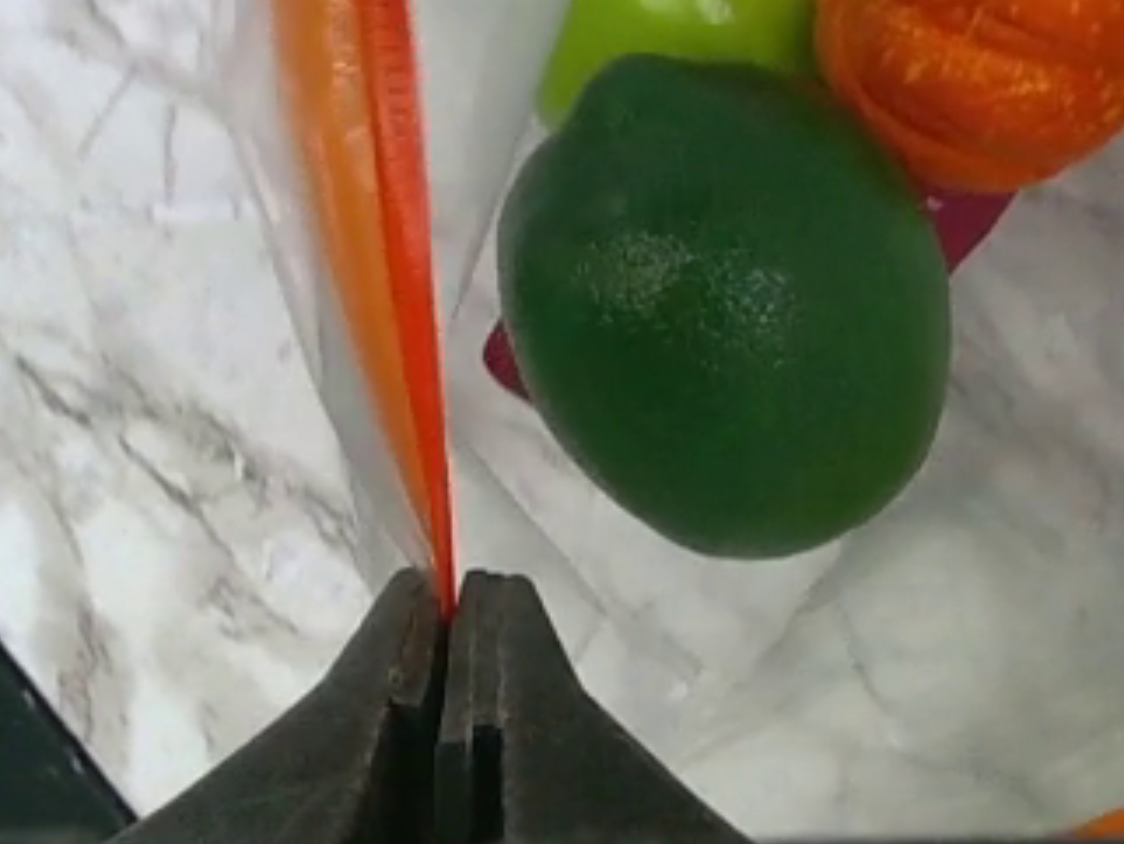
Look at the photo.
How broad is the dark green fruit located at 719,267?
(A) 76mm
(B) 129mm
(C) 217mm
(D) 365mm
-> A
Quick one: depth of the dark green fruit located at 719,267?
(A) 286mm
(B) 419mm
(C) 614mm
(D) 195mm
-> D
